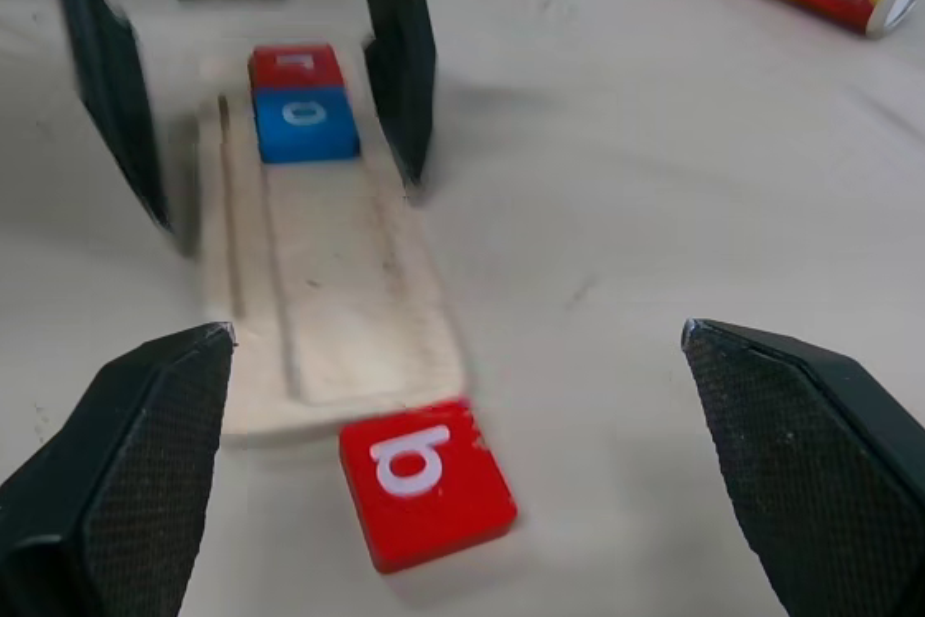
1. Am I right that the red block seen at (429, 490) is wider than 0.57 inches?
yep
